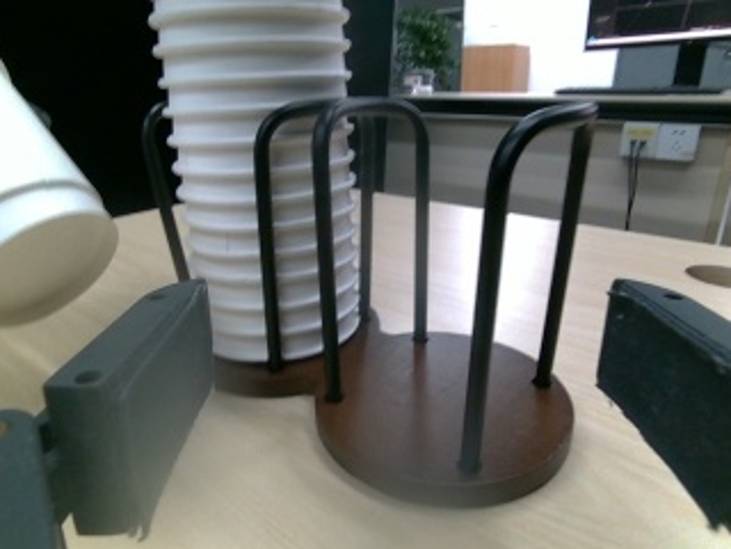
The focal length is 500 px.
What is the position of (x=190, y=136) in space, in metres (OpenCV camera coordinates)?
(-0.073, -0.058, 0.206)

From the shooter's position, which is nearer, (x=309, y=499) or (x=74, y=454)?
(x=74, y=454)

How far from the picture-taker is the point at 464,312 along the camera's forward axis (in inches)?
12.18

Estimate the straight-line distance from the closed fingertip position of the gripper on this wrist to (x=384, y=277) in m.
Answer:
0.254

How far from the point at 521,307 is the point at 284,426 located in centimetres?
17.7

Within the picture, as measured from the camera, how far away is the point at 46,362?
0.852ft

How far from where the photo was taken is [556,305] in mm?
196

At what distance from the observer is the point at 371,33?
1.248m

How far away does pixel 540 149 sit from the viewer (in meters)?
1.454

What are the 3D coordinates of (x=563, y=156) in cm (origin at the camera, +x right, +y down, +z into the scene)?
(56.4, -33.6, 141.6)

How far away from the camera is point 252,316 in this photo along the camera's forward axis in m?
0.225

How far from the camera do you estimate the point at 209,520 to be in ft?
0.534

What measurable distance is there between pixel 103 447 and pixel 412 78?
79.99 inches

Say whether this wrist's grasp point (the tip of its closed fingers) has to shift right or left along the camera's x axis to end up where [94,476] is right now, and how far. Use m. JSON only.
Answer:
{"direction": "left", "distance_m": 0.044}

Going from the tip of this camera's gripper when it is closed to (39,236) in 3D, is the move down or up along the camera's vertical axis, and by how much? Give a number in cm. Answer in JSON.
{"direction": "up", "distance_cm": 2.2}

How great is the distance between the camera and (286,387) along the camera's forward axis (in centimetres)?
22.6

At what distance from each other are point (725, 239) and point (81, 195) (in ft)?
4.791

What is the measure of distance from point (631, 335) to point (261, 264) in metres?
0.151

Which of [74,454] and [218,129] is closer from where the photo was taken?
[74,454]

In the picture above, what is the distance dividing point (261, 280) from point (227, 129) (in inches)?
2.53

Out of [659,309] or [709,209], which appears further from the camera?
[709,209]

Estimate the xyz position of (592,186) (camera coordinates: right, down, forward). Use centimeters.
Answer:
(63.4, -24.5, 138.4)

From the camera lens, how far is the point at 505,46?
3864mm

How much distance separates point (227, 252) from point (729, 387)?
0.185 meters

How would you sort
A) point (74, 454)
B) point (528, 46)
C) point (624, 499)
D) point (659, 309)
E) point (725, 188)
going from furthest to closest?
point (528, 46)
point (725, 188)
point (624, 499)
point (659, 309)
point (74, 454)

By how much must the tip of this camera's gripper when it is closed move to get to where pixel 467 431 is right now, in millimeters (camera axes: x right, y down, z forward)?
(25, 43, 50)

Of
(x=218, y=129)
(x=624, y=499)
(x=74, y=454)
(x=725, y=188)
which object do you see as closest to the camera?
(x=74, y=454)
